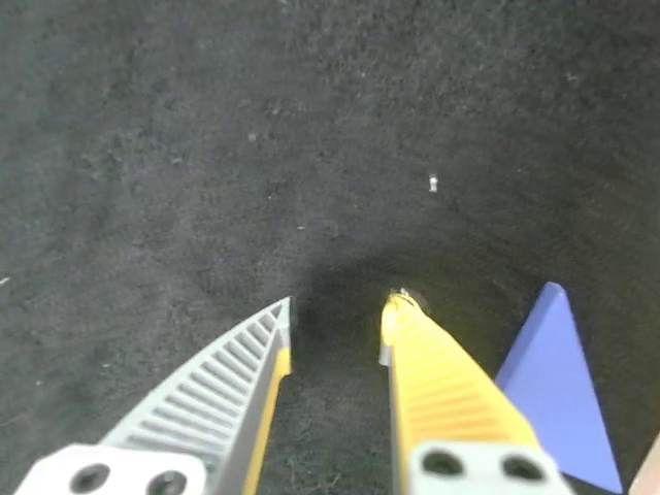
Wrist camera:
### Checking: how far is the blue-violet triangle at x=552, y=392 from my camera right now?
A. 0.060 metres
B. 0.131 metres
B.

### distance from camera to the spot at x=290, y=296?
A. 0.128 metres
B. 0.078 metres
A.

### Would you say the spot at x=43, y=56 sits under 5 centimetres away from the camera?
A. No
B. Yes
A.

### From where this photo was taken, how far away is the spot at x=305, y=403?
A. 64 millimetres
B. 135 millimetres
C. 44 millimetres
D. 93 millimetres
B.

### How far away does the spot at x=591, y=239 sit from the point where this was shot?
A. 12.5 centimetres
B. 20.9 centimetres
A.

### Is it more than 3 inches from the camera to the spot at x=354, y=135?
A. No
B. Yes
B.

